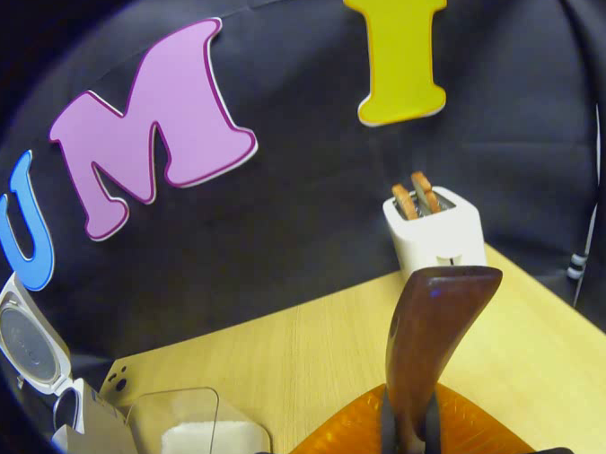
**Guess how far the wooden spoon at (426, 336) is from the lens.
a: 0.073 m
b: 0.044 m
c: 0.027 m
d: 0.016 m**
a

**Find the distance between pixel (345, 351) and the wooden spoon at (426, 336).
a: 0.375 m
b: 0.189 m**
a

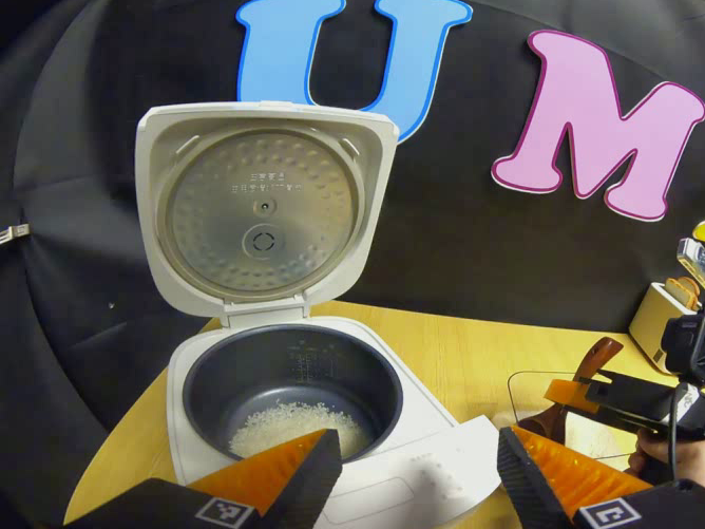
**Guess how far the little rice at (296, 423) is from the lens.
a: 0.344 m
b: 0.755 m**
a

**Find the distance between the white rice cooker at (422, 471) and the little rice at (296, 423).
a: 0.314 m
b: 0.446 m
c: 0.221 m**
c

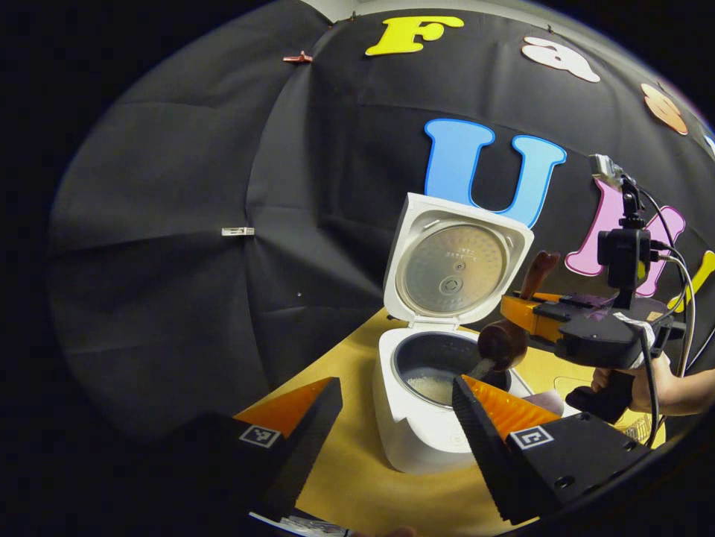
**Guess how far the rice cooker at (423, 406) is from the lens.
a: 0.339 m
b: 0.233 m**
b

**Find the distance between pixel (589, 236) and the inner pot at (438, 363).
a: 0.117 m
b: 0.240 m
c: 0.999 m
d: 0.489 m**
d

